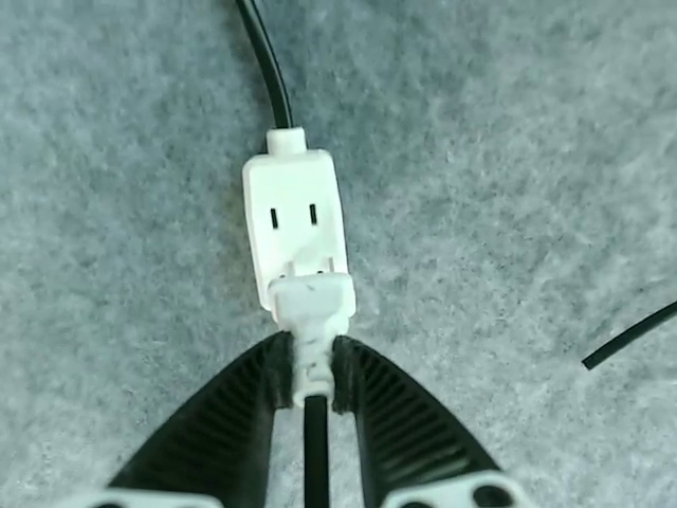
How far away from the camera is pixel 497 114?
15.6cm

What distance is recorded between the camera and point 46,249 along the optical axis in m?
0.16

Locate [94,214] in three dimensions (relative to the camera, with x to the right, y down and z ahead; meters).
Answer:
(-0.083, -0.013, 0.156)

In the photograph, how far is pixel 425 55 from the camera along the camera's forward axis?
0.489ft

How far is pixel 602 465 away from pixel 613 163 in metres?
0.12

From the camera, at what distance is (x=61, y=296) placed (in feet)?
0.54

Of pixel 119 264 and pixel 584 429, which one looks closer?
pixel 119 264

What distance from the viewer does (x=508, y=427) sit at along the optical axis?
190 millimetres

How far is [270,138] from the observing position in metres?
0.15

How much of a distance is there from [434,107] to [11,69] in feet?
0.43

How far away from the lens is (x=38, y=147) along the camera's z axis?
5.87 inches

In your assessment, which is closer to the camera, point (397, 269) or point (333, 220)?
point (333, 220)

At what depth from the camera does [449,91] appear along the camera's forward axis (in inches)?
6.01

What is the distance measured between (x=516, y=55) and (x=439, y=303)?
0.281 ft

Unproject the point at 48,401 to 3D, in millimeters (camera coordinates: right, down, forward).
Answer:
(-111, 54, 175)

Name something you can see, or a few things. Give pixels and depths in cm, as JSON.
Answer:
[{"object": "white outlet block", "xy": [293, 222], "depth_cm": 14.3}, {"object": "white two-prong plug", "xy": [312, 300], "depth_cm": 13.0}]

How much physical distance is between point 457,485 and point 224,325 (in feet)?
0.37

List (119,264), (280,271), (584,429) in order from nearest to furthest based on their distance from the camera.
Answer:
(280,271) < (119,264) < (584,429)
